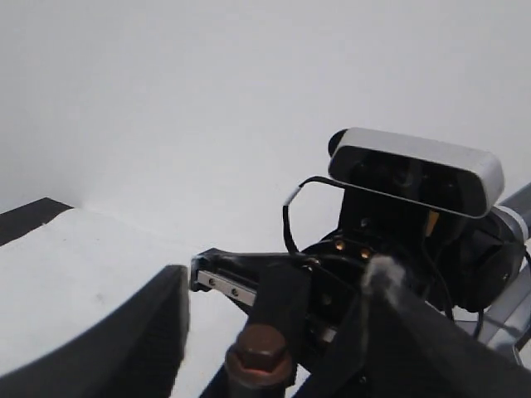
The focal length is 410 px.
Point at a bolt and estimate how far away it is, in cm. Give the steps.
Pixel: (260, 348)
Edge pixels: (257, 370), (264, 325)
Span in the image = sqrt((264 - 257)^2 + (370 - 325)^2) = 46 px
Physical span: about 1.6 cm
Distance = focal length * physical span / span in the image = 410 * 1.6 / 46 = 14.3 cm
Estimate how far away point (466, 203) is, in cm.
18.4
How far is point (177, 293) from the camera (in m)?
0.118
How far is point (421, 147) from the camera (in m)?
0.188
